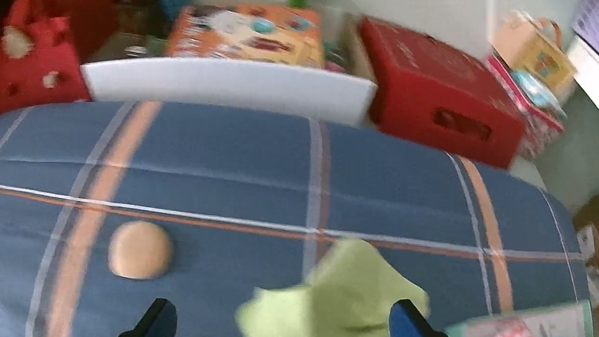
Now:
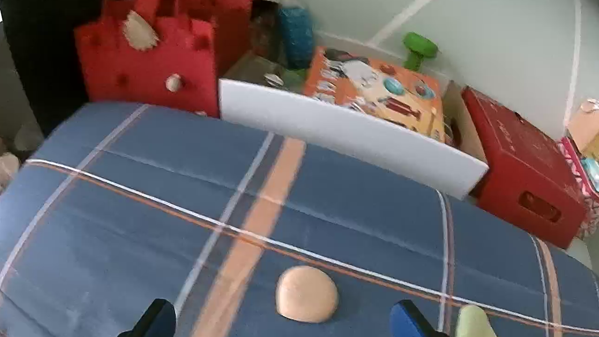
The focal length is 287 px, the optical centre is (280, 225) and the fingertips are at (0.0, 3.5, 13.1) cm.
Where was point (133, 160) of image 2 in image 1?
[13, 160]
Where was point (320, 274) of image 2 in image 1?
[152, 228]
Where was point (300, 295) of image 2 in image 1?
[131, 252]
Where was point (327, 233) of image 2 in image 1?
[172, 185]
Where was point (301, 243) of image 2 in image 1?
[141, 200]
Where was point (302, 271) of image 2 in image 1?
[135, 227]
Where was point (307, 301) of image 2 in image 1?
[137, 257]
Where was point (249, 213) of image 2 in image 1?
[96, 182]
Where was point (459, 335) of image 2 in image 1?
[335, 276]
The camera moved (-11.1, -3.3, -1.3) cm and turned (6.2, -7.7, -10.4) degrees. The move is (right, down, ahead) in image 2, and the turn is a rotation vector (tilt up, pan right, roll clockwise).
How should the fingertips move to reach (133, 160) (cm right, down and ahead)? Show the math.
Match in image 1: (13, 160)
Lens distortion: too large to triangulate
Depth by eye ≈ 30.1 cm
Right of the camera ≈ -17.3 cm
Down from the camera ≈ -7.7 cm
Offset = (right, down, depth) - fingertips = (-17.3, -7.7, 30.1) - (0.0, 3.5, 13.1) = (-17.3, -11.2, 17.0) cm
Between the fingers? no
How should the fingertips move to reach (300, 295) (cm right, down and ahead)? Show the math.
Match in image 1: (131, 252)
Lens distortion: too large to triangulate
Depth by eye ≈ 22.6 cm
Right of the camera = (x - centre x) × depth / focal length = (300 - 280) × 22.6 / 287 = 1.6 cm
Down from the camera = (y - centre y) × depth / focal length = (295 - 225) × 22.6 / 287 = 5.5 cm
Offset = (right, down, depth) - fingertips = (1.6, 5.5, 22.6) - (0.0, 3.5, 13.1) = (1.6, 2.0, 9.5) cm
Between the fingers? no
